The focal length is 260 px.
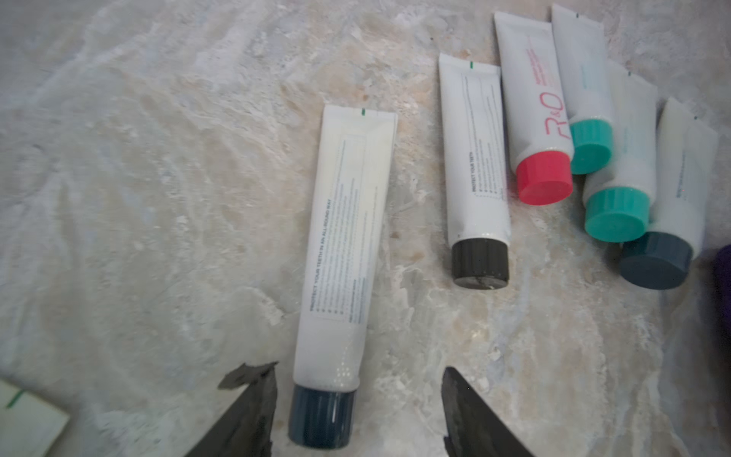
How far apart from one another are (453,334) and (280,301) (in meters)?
0.09

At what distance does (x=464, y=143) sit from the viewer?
5.87 inches

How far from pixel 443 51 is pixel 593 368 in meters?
0.21

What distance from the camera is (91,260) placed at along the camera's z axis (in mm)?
124

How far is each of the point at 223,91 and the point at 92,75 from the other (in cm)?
7.5

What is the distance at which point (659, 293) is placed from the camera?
0.503ft

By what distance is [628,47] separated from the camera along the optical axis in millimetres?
209

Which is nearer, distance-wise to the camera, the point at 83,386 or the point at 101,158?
the point at 83,386

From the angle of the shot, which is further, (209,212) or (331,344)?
(209,212)

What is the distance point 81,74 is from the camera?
15.0 centimetres

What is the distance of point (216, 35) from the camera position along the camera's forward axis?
0.17 m

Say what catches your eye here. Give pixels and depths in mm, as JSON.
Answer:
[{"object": "white toothpaste tube", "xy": [343, 237], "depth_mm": 129}, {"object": "black cap", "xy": [481, 264], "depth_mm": 122}, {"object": "red cap", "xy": [545, 178], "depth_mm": 139}]

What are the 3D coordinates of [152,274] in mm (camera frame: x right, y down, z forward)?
(-103, 21, 125)

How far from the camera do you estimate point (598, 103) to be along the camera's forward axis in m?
0.16

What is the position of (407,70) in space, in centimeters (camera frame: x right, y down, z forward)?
(3.2, -10.3, 17.8)

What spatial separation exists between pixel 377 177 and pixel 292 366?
98 millimetres

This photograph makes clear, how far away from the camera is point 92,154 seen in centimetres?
13.8

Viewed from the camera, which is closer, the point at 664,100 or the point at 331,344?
the point at 331,344
